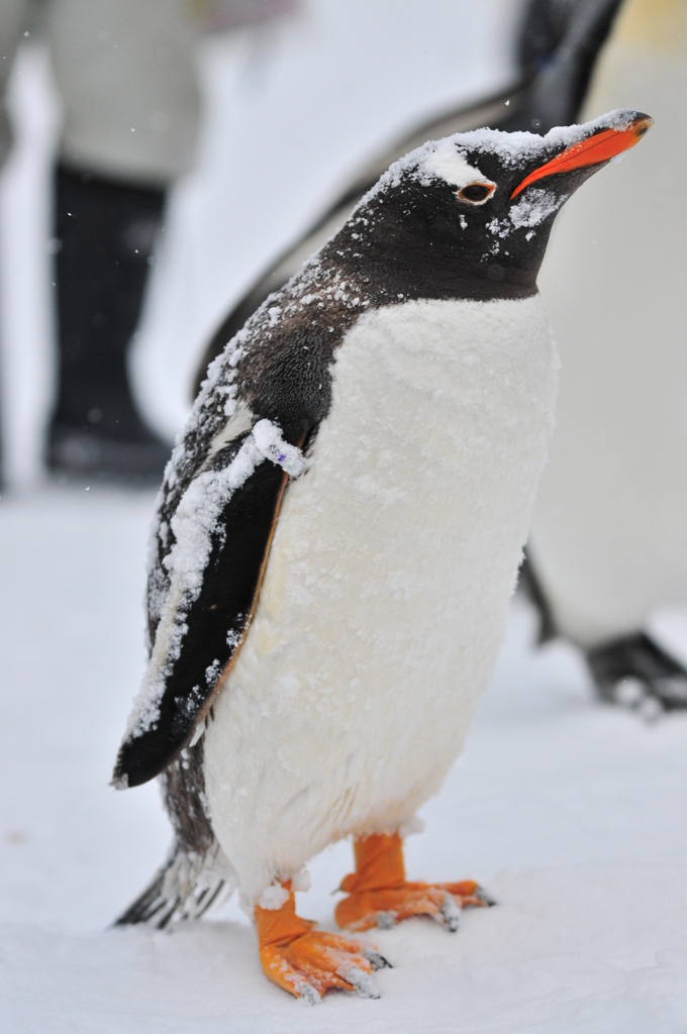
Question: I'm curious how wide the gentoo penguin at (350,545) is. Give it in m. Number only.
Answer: 0.269

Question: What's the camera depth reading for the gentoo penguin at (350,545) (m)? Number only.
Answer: 1.131

